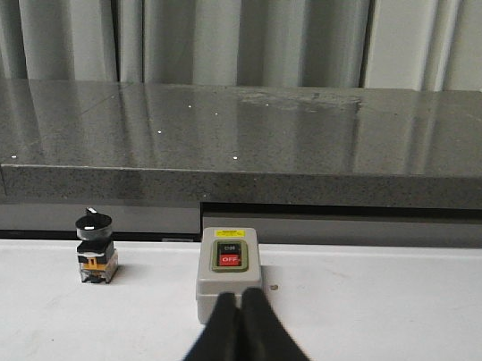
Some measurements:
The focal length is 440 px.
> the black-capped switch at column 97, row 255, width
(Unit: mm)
33 mm
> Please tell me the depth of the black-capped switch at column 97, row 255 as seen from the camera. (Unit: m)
0.437 m
